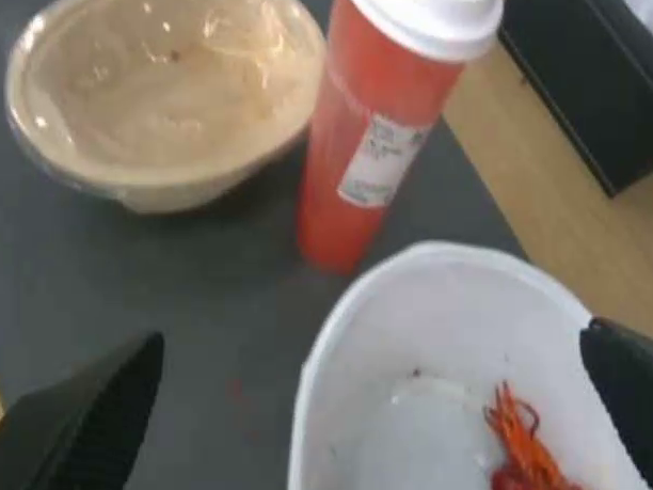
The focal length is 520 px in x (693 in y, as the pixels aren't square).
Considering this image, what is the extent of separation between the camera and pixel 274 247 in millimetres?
385

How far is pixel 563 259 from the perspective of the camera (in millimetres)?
475

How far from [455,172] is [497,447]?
0.199 metres

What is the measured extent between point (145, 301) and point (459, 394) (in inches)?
8.83

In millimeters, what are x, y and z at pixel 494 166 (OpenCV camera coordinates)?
(163, -57, 501)

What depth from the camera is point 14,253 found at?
1.070ft

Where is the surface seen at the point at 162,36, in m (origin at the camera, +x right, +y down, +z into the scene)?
(-0.121, -0.115, 0.389)

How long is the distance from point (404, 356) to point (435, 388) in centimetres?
3.5

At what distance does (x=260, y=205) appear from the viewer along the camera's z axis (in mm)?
398

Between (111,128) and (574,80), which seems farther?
(574,80)

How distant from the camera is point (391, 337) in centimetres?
33.3

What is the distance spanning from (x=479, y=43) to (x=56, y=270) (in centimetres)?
27.2

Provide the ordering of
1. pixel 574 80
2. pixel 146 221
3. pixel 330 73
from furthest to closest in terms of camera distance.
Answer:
pixel 574 80
pixel 146 221
pixel 330 73

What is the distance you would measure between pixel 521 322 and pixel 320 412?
140mm

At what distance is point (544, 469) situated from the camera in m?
0.344

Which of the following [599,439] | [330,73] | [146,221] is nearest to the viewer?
[330,73]

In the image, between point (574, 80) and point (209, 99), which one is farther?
point (574, 80)

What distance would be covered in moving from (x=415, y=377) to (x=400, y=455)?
0.046 metres

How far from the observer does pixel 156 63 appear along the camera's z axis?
0.390 m

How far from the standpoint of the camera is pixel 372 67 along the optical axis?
25.9 cm

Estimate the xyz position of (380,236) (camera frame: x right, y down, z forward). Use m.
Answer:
(0.044, -0.005, 0.420)

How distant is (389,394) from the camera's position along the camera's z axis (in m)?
0.356

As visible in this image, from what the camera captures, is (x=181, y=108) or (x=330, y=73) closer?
(x=330, y=73)
